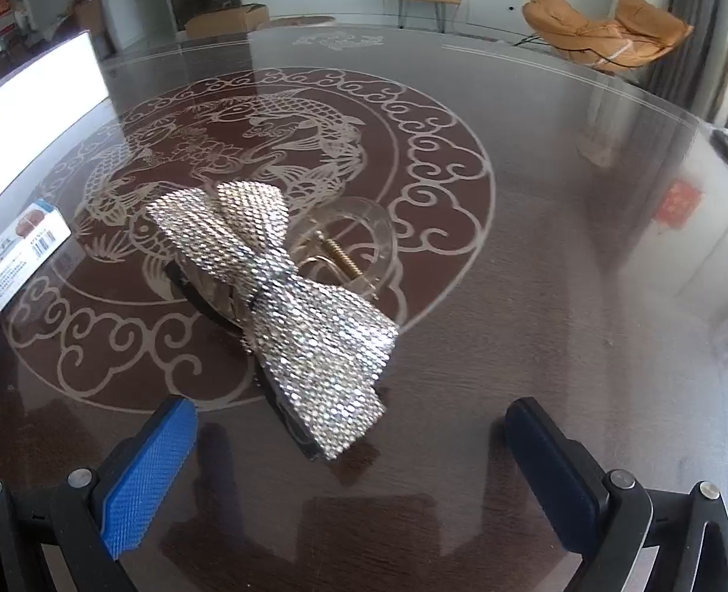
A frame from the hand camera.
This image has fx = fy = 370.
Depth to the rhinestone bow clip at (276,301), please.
approximately 9.9 centimeters

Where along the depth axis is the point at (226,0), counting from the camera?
approximately 223.0 centimeters

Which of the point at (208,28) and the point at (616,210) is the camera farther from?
the point at (208,28)

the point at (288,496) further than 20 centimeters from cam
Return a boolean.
false

